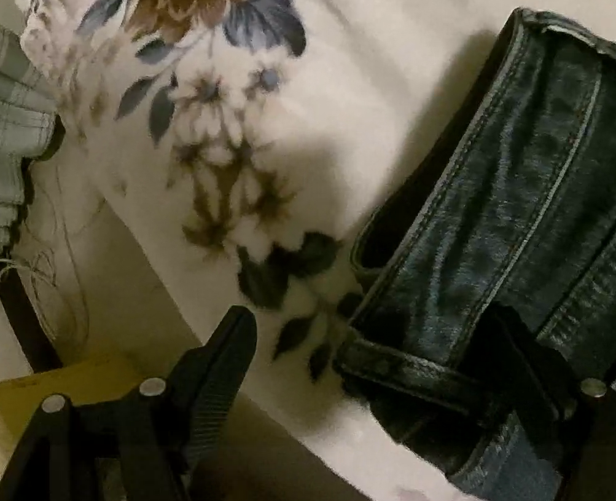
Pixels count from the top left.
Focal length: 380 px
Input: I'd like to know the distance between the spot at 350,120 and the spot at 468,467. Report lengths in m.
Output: 0.135 m.
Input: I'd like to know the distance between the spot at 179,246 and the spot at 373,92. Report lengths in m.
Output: 0.120 m.
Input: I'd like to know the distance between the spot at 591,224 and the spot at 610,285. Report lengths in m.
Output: 0.022 m.
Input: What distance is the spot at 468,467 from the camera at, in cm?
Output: 9.4 cm.
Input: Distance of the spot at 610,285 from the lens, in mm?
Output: 90 mm.
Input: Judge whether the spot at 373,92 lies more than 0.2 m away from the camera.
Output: No.
